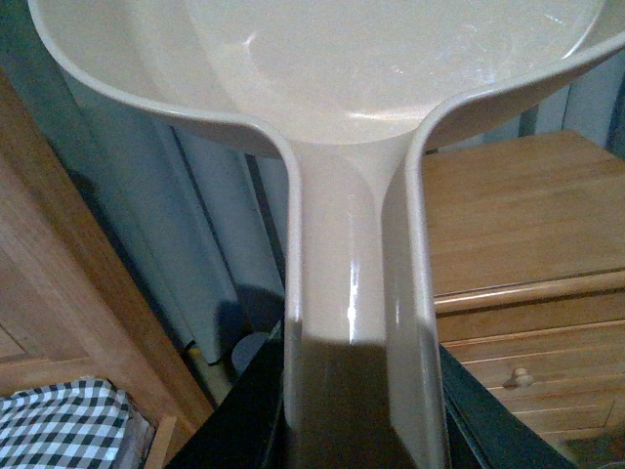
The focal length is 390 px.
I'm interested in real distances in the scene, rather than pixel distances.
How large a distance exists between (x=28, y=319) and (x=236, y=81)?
43.2 cm

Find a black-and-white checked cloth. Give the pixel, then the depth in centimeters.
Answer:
[63,425], 46.2 centimeters

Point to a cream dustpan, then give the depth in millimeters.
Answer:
[352,68], 165 millimeters

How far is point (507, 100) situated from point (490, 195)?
613 millimetres

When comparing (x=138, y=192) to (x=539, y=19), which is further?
(x=138, y=192)

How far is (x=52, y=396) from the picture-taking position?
50.3cm

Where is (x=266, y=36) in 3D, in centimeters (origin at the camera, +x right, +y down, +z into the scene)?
(-2.0, -9.0, 17.2)

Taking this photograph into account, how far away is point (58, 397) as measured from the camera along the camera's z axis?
0.499 metres

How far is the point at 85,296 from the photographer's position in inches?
16.34

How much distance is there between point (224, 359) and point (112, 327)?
0.756 meters

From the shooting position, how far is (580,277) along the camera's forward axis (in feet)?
1.478

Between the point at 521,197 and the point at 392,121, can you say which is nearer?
the point at 392,121

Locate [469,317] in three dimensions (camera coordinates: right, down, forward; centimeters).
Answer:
(20.2, 9.9, 49.9)

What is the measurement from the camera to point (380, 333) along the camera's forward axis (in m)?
0.087

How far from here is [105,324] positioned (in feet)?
1.448

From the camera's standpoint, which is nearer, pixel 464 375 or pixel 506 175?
pixel 464 375

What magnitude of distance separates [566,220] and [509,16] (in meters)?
0.486

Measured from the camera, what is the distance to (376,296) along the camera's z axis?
0.090 meters

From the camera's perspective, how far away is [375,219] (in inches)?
3.87
